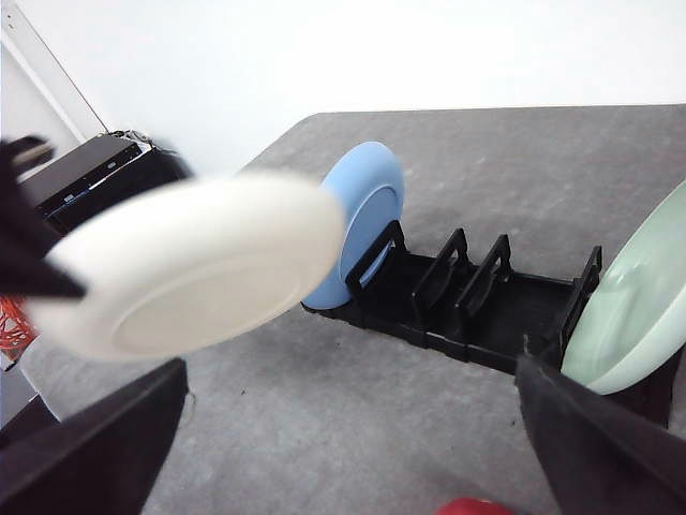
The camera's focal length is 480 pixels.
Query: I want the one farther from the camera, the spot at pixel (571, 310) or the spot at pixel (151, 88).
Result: The spot at pixel (151, 88)
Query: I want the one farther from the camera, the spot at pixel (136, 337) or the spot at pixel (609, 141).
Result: The spot at pixel (609, 141)
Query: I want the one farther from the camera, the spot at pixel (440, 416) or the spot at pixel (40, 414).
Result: The spot at pixel (40, 414)
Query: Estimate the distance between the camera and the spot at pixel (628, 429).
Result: 86 mm
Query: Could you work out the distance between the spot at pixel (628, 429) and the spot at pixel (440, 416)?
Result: 378 mm
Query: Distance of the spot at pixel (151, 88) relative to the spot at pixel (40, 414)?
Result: 1136 mm
